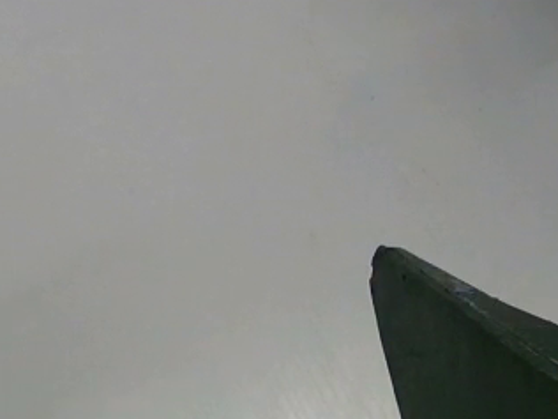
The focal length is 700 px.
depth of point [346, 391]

41.7 cm

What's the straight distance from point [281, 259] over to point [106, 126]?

14.8 cm

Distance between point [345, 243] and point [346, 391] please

9.3 cm

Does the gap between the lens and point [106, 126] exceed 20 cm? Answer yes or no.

yes

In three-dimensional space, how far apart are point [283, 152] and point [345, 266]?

8.7 cm

